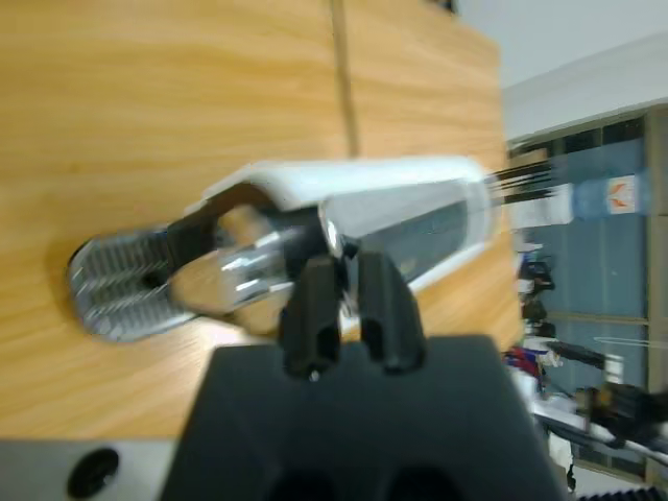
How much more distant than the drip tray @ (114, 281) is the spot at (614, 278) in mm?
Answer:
Estimated 2069 millimetres.
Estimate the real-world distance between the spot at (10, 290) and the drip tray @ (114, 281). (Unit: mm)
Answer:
It's about 67 millimetres.
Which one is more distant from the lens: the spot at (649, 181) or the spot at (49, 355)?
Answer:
The spot at (649, 181) is further away.
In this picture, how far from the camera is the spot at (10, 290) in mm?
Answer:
It's 216 millimetres away.
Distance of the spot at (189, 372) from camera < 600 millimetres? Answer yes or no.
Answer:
yes
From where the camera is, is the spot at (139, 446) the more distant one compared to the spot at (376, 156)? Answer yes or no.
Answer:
no
